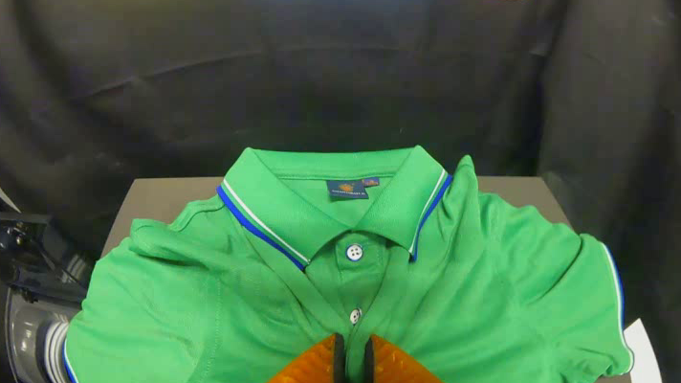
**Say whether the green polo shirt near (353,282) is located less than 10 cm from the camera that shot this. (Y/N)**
N

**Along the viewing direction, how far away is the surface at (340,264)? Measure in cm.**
Approximately 18.9 cm

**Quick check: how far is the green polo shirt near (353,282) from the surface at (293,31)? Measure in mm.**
Approximately 613 mm

